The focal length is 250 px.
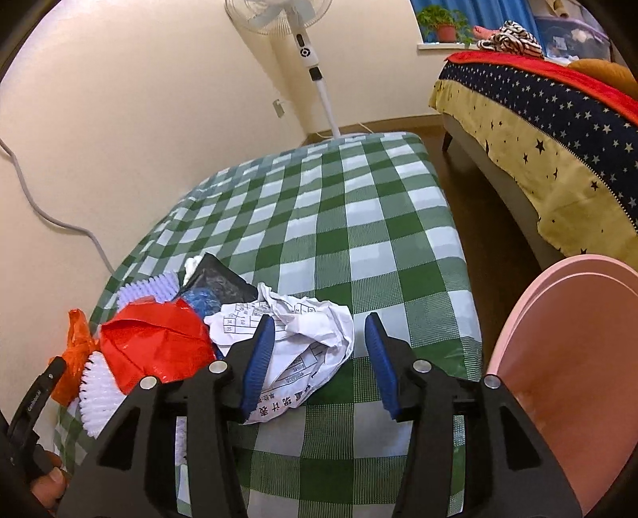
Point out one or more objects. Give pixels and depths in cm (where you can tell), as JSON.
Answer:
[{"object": "pink bin", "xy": [566, 379]}, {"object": "crumpled paper", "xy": [303, 331], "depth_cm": 11.6}]

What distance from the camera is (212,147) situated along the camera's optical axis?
23.15 inches

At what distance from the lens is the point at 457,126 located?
0.626 m

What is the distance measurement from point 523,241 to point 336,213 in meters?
0.654

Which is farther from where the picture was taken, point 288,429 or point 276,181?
point 276,181

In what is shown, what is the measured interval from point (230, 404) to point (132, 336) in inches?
3.66

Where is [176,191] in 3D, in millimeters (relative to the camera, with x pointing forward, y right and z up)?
(472, -321, 159)

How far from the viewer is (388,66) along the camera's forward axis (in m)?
0.944

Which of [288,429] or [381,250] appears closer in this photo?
[288,429]

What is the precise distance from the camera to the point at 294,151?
371 millimetres

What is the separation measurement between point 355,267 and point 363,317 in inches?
1.66

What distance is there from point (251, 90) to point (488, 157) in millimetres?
867

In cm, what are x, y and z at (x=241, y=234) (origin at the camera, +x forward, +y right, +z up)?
(27.2, -8.8, 3.2)

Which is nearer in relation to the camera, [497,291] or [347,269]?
[347,269]

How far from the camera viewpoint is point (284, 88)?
106.2cm

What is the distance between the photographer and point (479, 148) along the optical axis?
50.6 centimetres

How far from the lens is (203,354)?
0.417 feet

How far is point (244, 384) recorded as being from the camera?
71 mm
